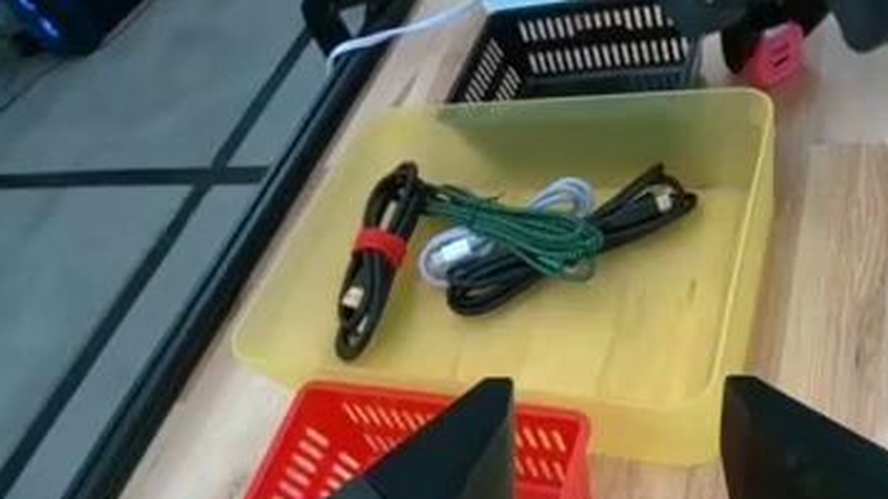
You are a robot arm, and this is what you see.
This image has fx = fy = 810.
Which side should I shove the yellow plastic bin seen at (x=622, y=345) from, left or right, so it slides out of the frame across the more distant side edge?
right
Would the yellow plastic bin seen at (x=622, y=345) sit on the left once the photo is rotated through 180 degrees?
yes
